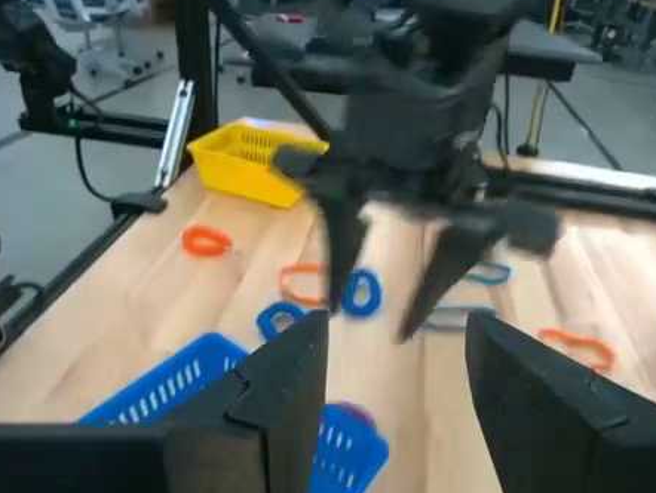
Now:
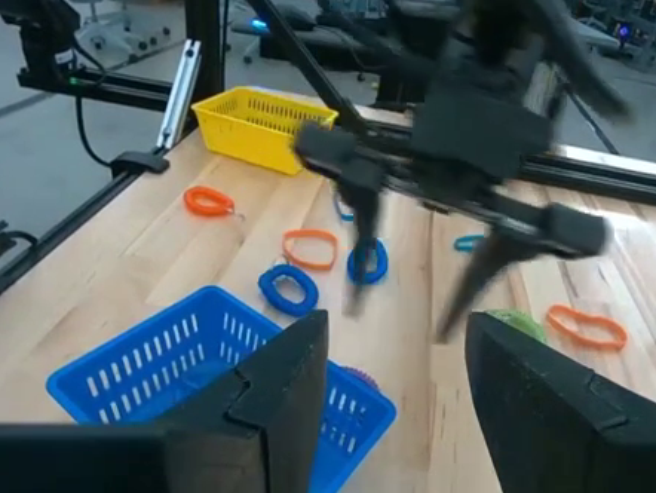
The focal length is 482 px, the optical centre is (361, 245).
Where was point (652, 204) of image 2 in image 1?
[638, 217]
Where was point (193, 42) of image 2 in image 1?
[186, 82]
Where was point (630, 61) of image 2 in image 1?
[620, 63]
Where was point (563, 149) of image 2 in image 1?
[551, 165]
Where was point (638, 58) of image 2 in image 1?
[628, 60]
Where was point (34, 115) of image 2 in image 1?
[28, 149]
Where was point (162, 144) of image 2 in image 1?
[160, 183]
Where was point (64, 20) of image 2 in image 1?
[61, 67]
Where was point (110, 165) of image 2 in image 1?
[111, 205]
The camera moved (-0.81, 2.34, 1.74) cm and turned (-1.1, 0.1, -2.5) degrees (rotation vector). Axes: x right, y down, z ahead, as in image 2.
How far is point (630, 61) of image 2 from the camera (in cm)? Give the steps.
Same point in image 1: (620, 63)
Lens distortion: small
With the camera's turn undone = (620, 63) rotated by (1.1, -0.1, 2.5) degrees = (629, 64)
Disparity in y = 64 - 61 = 3 px, too small to triangulate
Estimated depth ≈ 514.9 cm
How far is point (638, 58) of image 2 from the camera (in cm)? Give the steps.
Same point in image 1: (628, 60)
Lens distortion: small
With the camera's turn undone = (628, 60) rotated by (1.1, -0.1, 2.5) degrees = (637, 61)
Disparity in y = 61 - 58 = 3 px, too small to triangulate
Estimated depth ≈ 502.5 cm
